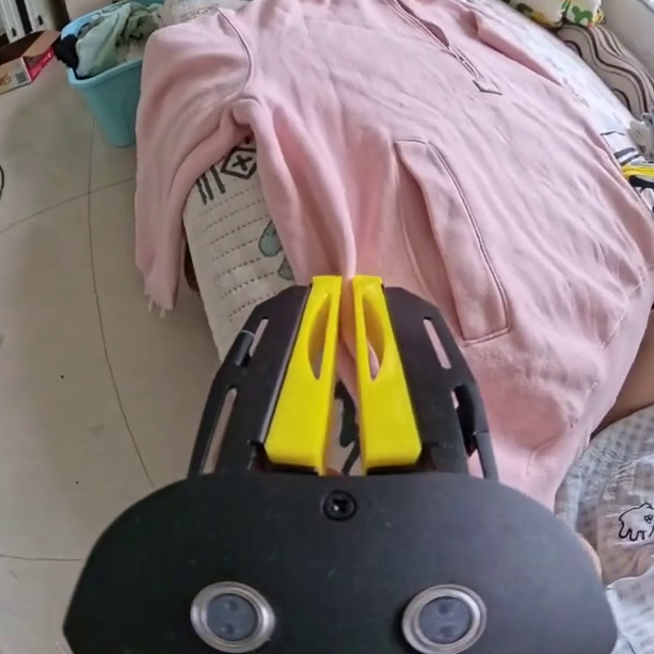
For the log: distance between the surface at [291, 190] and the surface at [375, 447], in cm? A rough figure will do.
approx. 15 centimeters

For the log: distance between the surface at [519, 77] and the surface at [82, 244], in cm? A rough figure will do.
approx. 101 centimeters

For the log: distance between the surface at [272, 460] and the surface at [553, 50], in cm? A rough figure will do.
approx. 127 centimeters

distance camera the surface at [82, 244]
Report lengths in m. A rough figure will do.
approx. 0.61 meters

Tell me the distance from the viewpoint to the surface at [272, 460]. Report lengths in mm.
approx. 68 millimeters

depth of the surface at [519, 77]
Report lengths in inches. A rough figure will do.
approx. 12 inches

